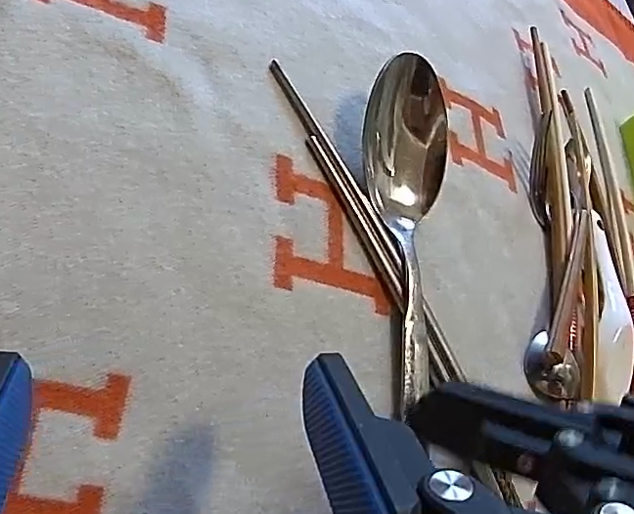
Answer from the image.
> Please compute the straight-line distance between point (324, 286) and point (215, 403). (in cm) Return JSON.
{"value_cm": 5.3}
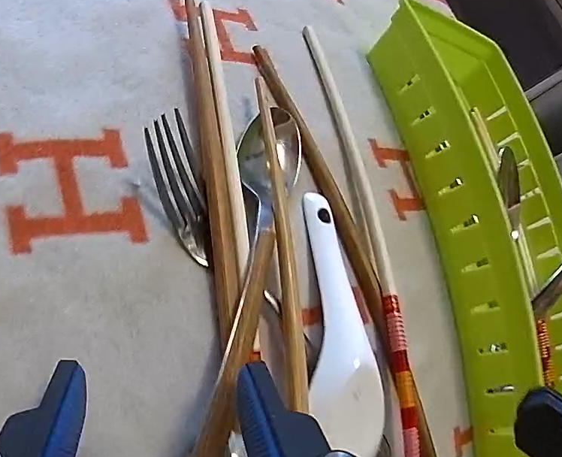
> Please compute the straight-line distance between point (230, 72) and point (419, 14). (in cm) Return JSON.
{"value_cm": 13.6}
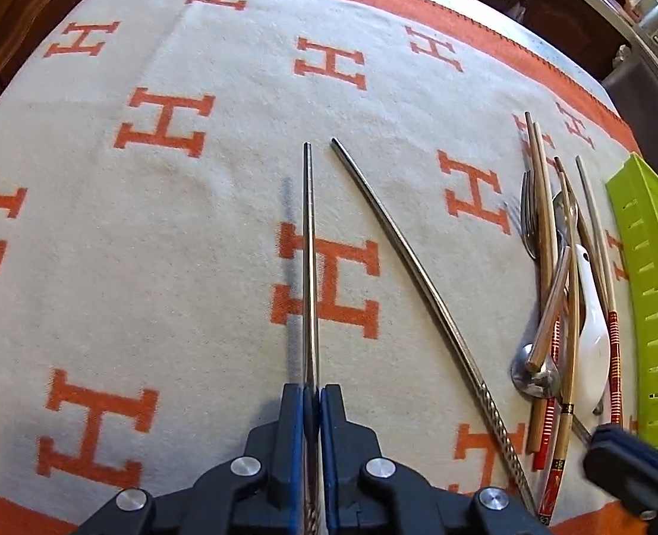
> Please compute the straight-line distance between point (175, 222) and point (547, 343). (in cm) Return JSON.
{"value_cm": 18.7}
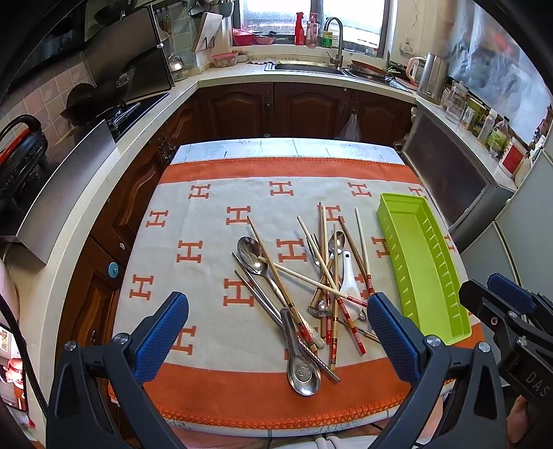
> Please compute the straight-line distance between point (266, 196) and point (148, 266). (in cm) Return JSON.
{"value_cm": 26.6}
